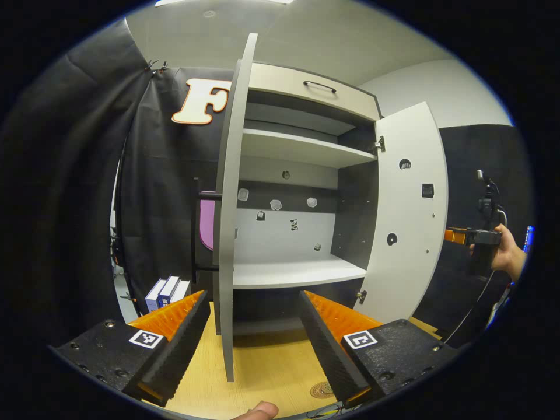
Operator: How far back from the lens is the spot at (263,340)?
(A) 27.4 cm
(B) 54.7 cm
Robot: B
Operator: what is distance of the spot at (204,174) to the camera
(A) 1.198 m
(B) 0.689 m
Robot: B
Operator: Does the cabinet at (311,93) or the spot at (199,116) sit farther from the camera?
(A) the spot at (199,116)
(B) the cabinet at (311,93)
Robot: A
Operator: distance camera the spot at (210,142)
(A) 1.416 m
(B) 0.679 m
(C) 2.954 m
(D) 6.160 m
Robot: B
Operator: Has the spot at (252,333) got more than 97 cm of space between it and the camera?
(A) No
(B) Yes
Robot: A
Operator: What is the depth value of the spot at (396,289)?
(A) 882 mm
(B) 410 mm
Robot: B
